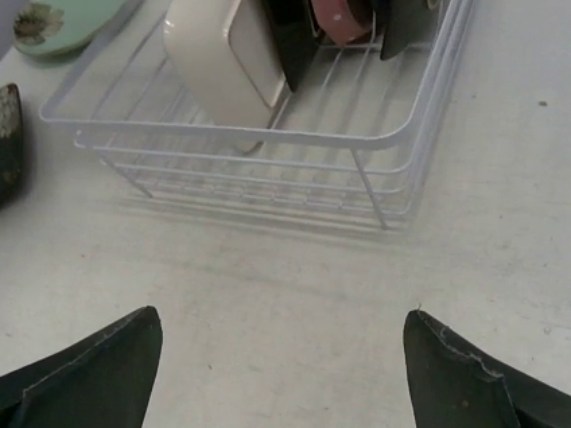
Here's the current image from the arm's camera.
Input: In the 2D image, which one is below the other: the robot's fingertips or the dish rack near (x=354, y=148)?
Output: The robot's fingertips
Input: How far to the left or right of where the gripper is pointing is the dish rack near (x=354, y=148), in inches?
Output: Right: 1.4 inches
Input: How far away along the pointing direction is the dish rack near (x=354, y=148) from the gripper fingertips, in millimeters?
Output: 170 millimeters
